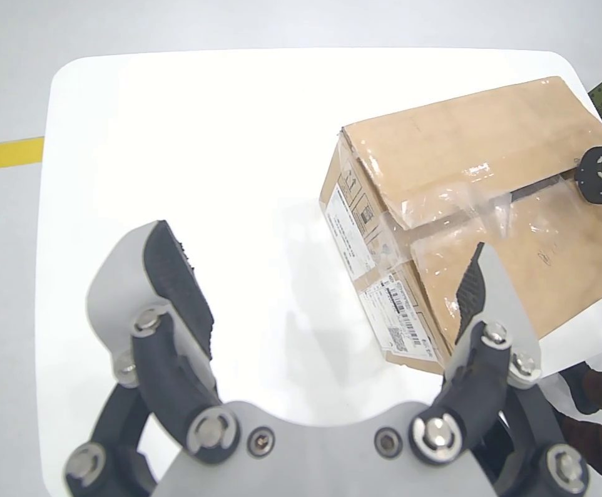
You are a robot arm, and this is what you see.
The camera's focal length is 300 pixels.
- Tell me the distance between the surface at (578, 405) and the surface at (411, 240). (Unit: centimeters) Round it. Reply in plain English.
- The surface at (578, 405) and the surface at (411, 240) sit about 131 centimeters from each other.
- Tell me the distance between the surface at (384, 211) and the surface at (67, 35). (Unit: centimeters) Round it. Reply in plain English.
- The surface at (384, 211) and the surface at (67, 35) sit about 162 centimeters from each other.
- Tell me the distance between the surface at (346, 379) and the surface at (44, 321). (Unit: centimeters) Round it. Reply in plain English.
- The surface at (346, 379) and the surface at (44, 321) sit about 36 centimeters from each other.
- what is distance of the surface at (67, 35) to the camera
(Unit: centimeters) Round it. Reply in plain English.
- The distance between the lens and the surface at (67, 35) is 117 centimeters.
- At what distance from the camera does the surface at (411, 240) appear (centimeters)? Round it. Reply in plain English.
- The surface at (411, 240) lies at roughly 23 centimeters from the camera.
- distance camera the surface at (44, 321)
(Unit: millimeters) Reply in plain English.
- The estimated depth of the surface at (44, 321) from the camera is 351 millimeters.
